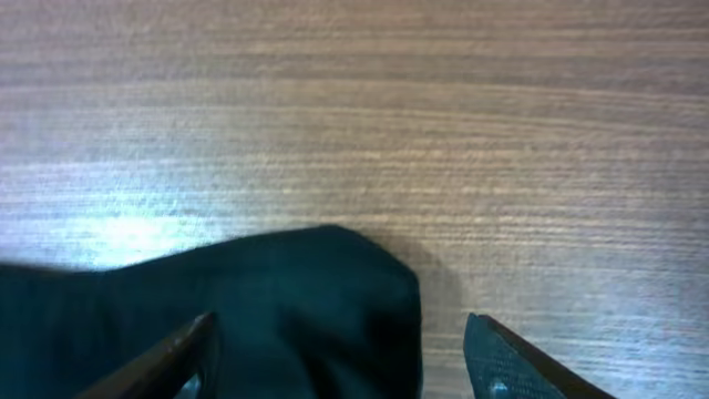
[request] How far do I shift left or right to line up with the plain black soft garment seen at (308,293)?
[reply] Left 1.7 centimetres
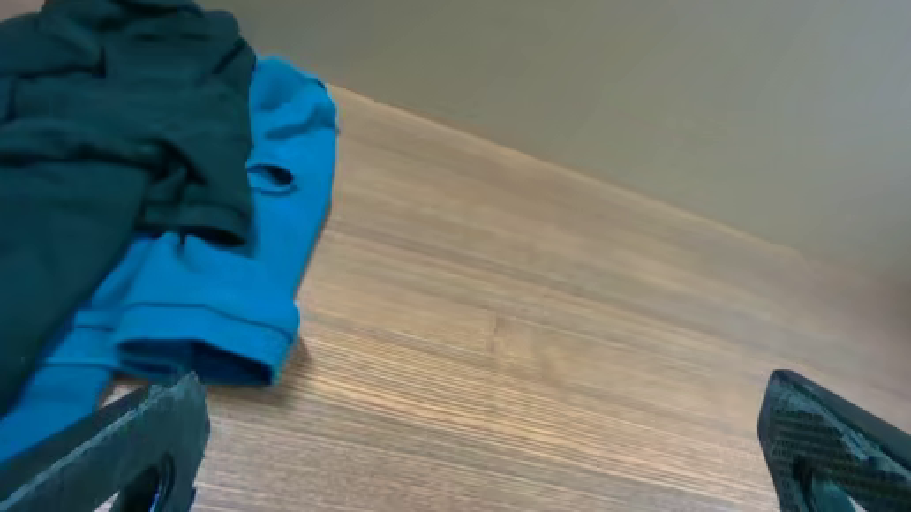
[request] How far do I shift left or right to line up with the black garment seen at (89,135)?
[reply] Left 22.5 centimetres
